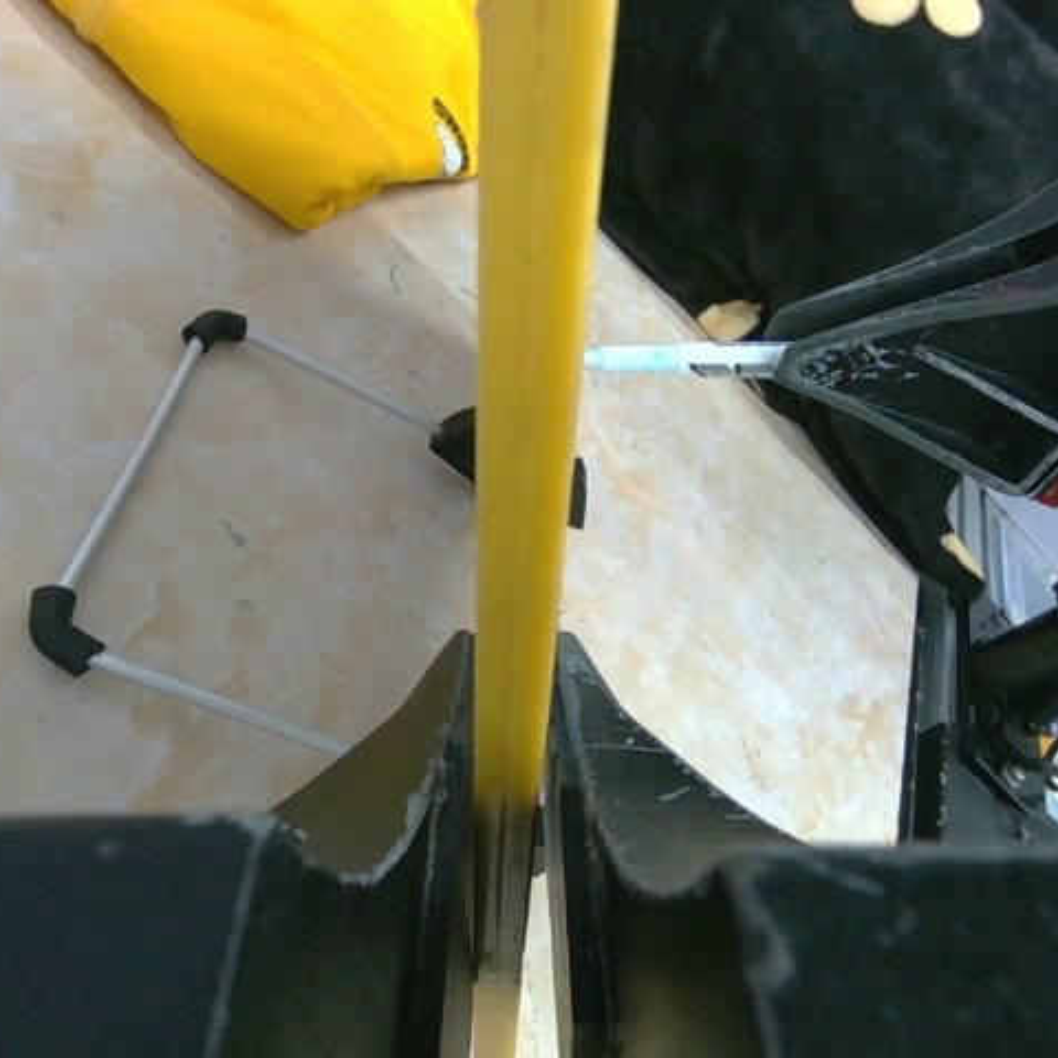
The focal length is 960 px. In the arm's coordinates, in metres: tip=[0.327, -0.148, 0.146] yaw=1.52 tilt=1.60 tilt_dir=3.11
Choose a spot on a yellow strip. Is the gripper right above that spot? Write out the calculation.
Yellow strip: at (538, 307)
Spot straight below the gripper: (199, 924)
Offset right in the image ≈ -0.045 m, ignoring height (the point only appears right of the landing spot because of the viewpoint)
Offset up in the image ≈ -0.031 m, ignoring height (the point only appears above the landing spot because of the viewpoint)
Image right, in the arm's axes = (cos(yaw), sin(yaw)) = (cos(1.52), sin(1.52)) = (0.051, 0.999)
Image up, in the arm's axes = (-sin(yaw), cos(yaw)) = (-0.999, 0.051)
Move = offset right × image right + offset up × image up = -0.045 × (0.051, 0.999) + (-0.031) × (-0.999, 0.051) = (0.029, -0.047) m
New position = tip + move = (0.327, -0.148) + (0.029, -0.047) = (0.356, -0.195) m
Distance to move = √(0.029² + (-0.047)²) = 0.055 m
Lined up (within 0.02 m)? 0.055 ≥ 0.02, so no
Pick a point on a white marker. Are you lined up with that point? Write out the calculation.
White marker: at (679, 358)
Spot straight below the gripper: (199, 924)
Offset right in the image ≈ 0.060 m
Offset up in the image ≈ 0.126 m
Image right, in the arm's axes = (cos(yaw), sin(yaw)) = (cos(1.52), sin(1.52)) = (0.051, 0.999)
Image up, in the arm's axes = (-sin(yaw), cos(yaw)) = (-0.999, 0.051)
Move = offset right × image right + offset up × image up = 0.060 × (0.051, 0.999) + 0.126 × (-0.999, 0.051) = (-0.123, 0.066) m
New position = tip + move = (0.327, -0.148) + (-0.123, 0.066) = (0.204, -0.082) m
Distance to move = √((-0.123)² + 0.066²) = 0.140 m
Lined up (within 0.02 m)? 0.140 ≥ 0.02, so no
